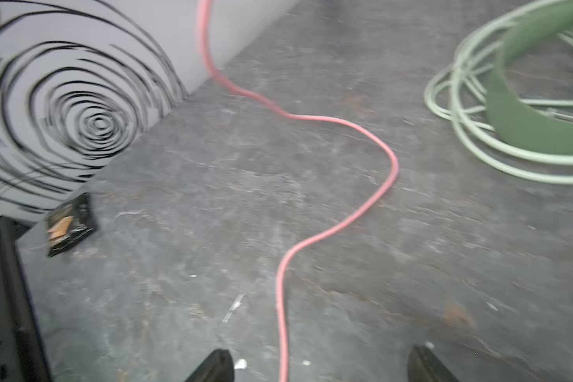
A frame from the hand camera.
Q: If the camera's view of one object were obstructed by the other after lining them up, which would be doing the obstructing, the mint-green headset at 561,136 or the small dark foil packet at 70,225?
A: the mint-green headset
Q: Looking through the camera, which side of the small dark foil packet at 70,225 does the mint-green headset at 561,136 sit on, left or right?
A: right
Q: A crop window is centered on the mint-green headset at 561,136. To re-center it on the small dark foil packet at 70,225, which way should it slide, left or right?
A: left
